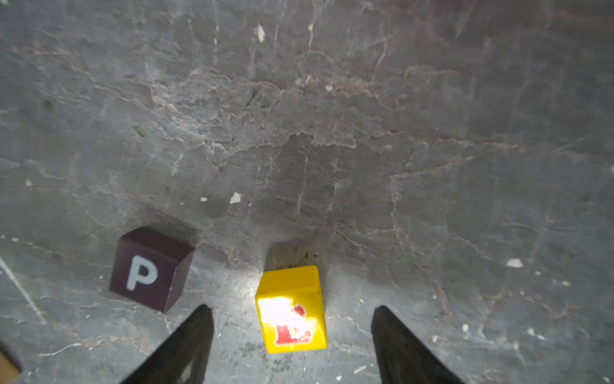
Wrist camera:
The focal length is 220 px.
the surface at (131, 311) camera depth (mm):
124
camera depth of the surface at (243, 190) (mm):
105
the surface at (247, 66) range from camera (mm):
94
